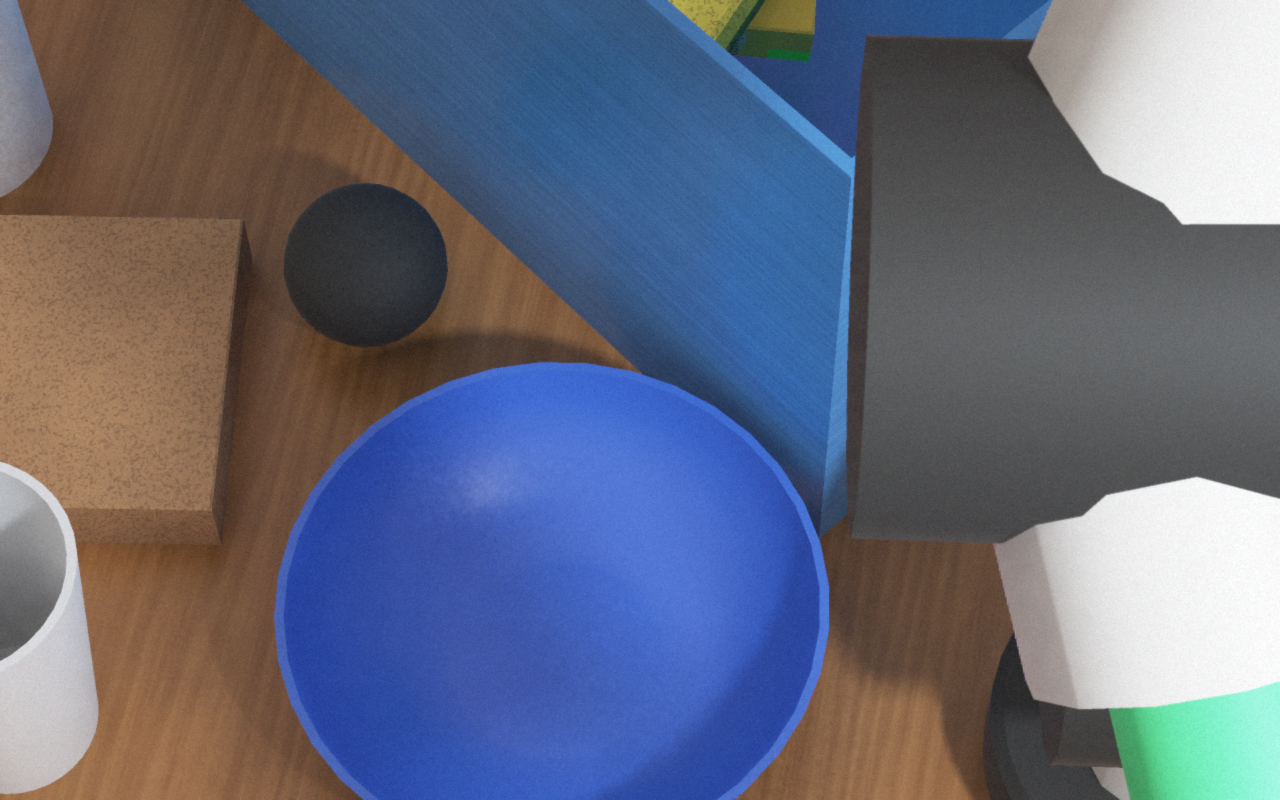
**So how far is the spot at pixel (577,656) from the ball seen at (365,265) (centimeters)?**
15.0 centimeters

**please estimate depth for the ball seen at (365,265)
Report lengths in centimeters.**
102.9 centimeters

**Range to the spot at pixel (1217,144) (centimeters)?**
52.4 centimeters

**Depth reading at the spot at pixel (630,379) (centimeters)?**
101.2 centimeters

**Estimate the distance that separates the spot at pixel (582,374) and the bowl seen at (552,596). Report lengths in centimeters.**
7.5 centimeters

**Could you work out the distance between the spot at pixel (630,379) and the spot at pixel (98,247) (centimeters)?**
19.8 centimeters

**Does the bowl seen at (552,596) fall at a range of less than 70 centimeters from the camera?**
no

